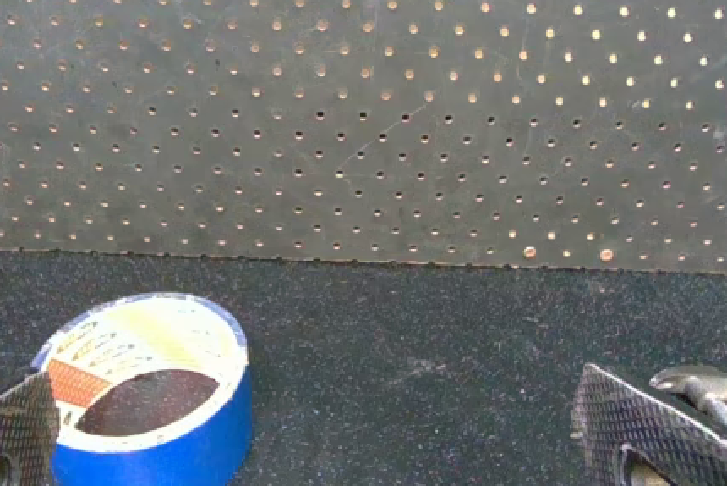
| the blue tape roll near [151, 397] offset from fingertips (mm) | left: 87, then down: 146, then forward: 128 |
